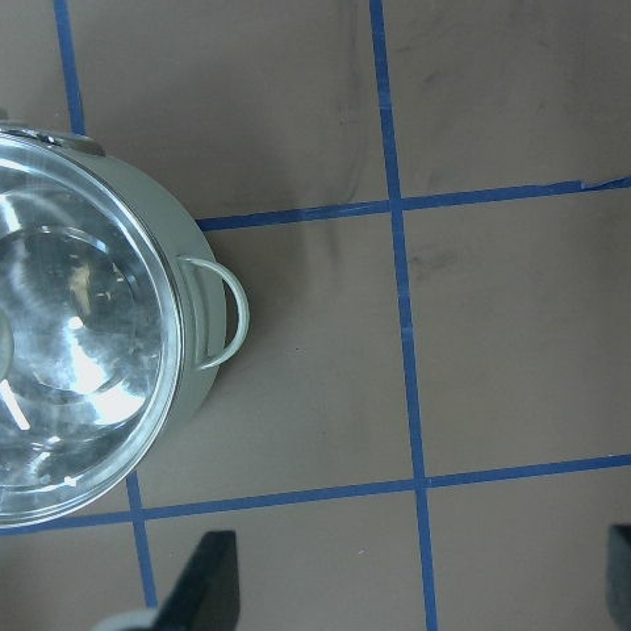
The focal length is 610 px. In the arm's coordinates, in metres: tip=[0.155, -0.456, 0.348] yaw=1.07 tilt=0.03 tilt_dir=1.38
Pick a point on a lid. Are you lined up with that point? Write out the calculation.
Lid: pixel (63, 316)
Spot straight below the gripper: (377, 350)
Gap right in the picture ≈ -0.236 m
Gap up in the picture ≈ 0.037 m
Picture right, in the arm's axes = (cos(yaw), sin(yaw)) = (cos(1.07), sin(1.07)) = (0.480, 0.877)
Picture up, in the arm's axes = (-sin(yaw), cos(yaw)) = (-0.877, 0.480)
Move = gap right · picture right + gap up · picture up = -0.236 · (0.480, 0.877) + 0.037 · (-0.877, 0.480) = (-0.146, -0.189) m
Goal = tip + move = (0.155, -0.456) + (-0.146, -0.189) = (0.009, -0.645) m
Length of the move = √((-0.146)² + (-0.189)²) = 0.239 m
Lined up (within 0.02 m)? 0.239 ≥ 0.02, so no
